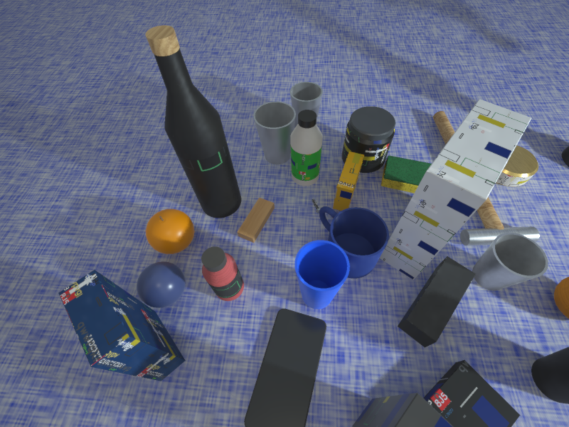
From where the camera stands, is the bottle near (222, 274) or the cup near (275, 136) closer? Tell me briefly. The bottle.
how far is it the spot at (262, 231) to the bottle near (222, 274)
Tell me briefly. Roughly 5.9 inches in a straight line.
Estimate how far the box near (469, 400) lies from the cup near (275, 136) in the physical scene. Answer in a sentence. It comes to 18.4 inches.
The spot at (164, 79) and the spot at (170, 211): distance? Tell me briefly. Around 8.1 inches.
